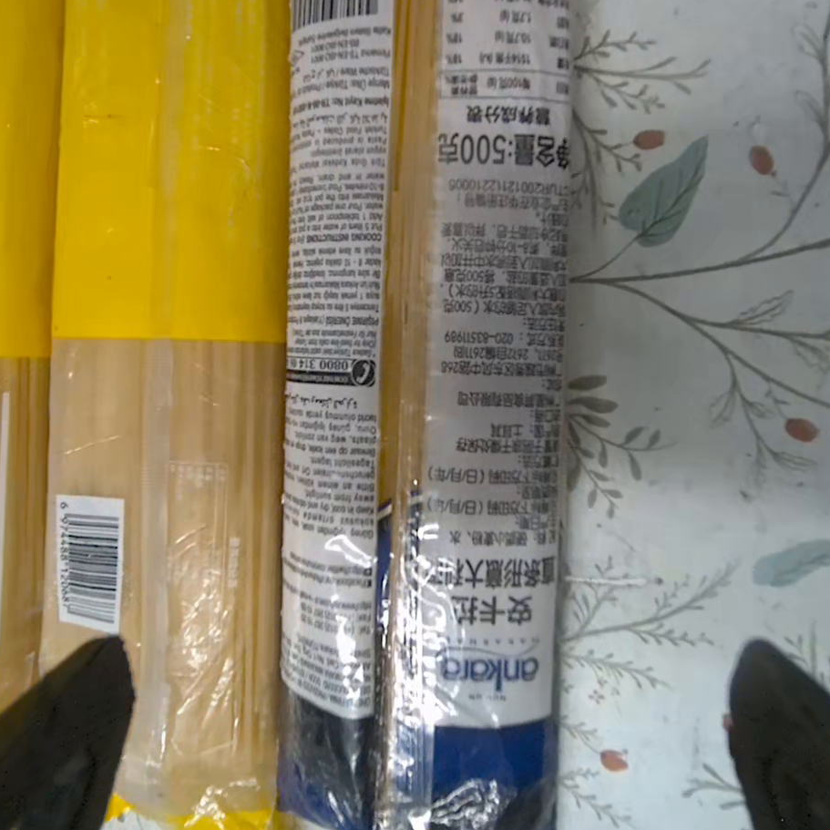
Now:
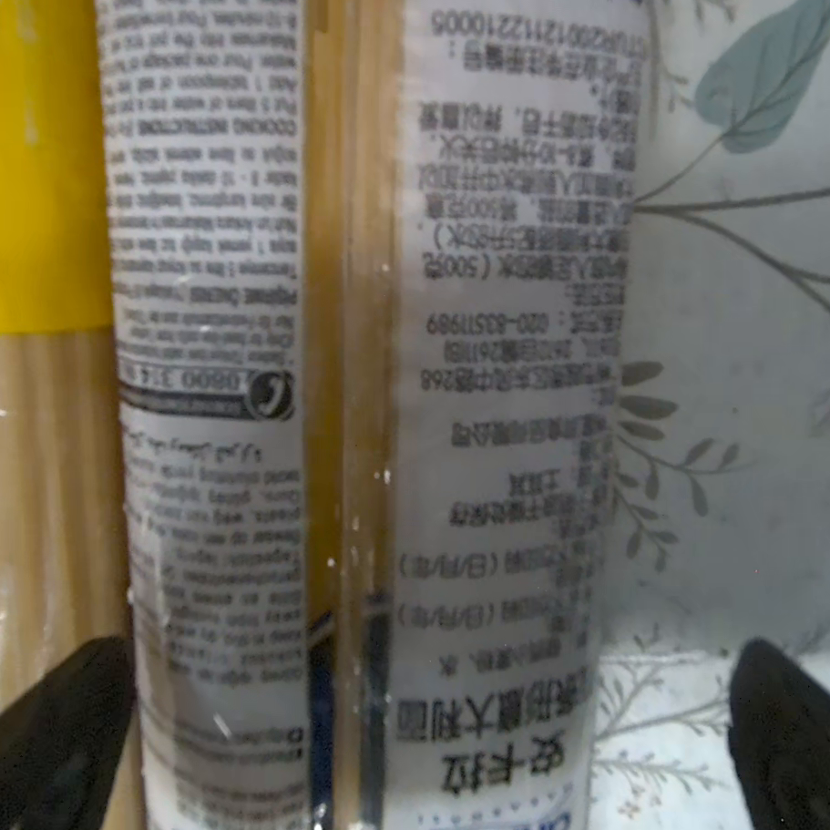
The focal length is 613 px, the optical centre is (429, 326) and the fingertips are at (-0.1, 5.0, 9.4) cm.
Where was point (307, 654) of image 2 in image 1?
[376, 523]
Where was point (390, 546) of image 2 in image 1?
[423, 461]
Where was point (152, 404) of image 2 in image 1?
[303, 378]
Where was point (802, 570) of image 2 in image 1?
[711, 523]
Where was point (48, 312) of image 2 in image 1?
[256, 331]
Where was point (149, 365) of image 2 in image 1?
[303, 358]
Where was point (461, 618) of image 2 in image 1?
[462, 508]
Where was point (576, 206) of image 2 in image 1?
[529, 275]
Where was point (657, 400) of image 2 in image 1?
[604, 400]
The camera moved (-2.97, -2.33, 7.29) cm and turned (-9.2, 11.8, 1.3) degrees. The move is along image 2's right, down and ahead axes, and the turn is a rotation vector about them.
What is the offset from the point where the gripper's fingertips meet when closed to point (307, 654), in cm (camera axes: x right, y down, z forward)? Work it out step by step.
Match in image 1: (376, 523)
Lens distortion: small
Without the rotation = (376, 523) rotated by (9.2, -11.8, -1.3) degrees = (252, 427)
Parallax in y = 427 − 654 = -227 px
Pixels from centre = 427 − 326 = 101 px
Depth = (focal length × move down − pixels from centre × move ahead) / parallax = (613 × (-2.33) − 101 × 7.29) / (-227) = (-1428.29 − 736.29) / (-227) = -2164.58 / (-227) = 9.5 cm
Right of the camera ≈ -1.9 cm
Down from the camera ≈ 4.8 cm
From the fingertips = (right, down, depth) − fingertips = (-1.9, 4.8, 9.5) − (-0.1, 5.0, 9.4) = (-1.8, -0.2, 0.1) cm
Would closing now pinch that exact spot? yes
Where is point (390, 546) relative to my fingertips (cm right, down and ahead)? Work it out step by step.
Match in image 1: (423, 461)
Lens distortion: small
Without the rotation = (423, 461) rotated by (9.2, -11.8, -1.3) degrees = (298, 364)
Parallax in y = 364 − 546 = -182 px
Pixels from centre = 364 − 326 = 38 px
Depth = (focal length × move down − pixels from centre × move ahead) / parallax = (613 × (-2.33) − 38 × 7.29) / (-182) = (-1428.29 − 277.02) / (-182) = -1705.31 / (-182) = 9.4 cm
Right of the camera ≈ -0.6 cm
Down from the camera ≈ 3.2 cm
From the fingertips = (right, down, depth) − fingertips = (-0.6, 3.2, 9.4) − (-0.1, 5.0, 9.4) = (-0.5, -1.8, 0.0) cm
Would closing now pinch that exact spot? maybe
